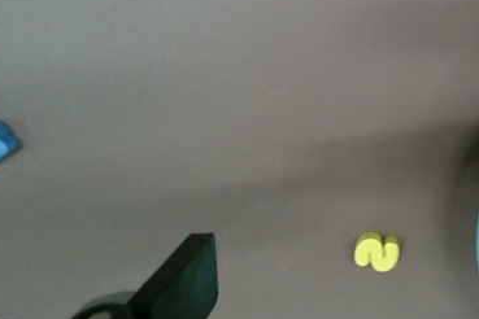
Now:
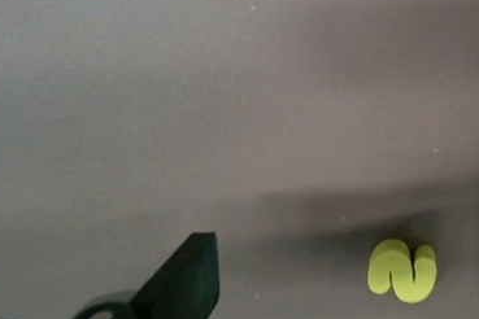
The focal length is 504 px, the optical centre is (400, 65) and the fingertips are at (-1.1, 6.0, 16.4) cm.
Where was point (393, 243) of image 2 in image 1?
[371, 234]
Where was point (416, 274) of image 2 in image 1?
[386, 253]
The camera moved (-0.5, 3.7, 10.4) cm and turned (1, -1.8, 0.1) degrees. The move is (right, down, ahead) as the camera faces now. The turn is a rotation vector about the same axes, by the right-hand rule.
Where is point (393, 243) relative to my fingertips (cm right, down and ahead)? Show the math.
Same point in image 1: (371, 234)
Lens distortion: small
With the camera's turn undone = (371, 234) rotated by (-1, 1.8, -0.1) degrees = (387, 244)
Shift in x = 387 - 393 = -6 px, too small to triangulate
Depth by eye ~ 18.5 cm
Right of the camera = (x - centre x) * depth / focal length = (393 - 400) * 18.5 / 504 = -0.3 cm
Down from the camera = (y - centre y) * depth / focal length = (243 - 65) * 18.5 / 504 = 6.5 cm
From the fingertips = (right, down, depth) - fingertips = (-0.3, 6.5, 18.5) - (-1.1, 6.0, 16.4) = (0.8, 0.5, 2.1) cm
Would closing now pinch that exact spot? no
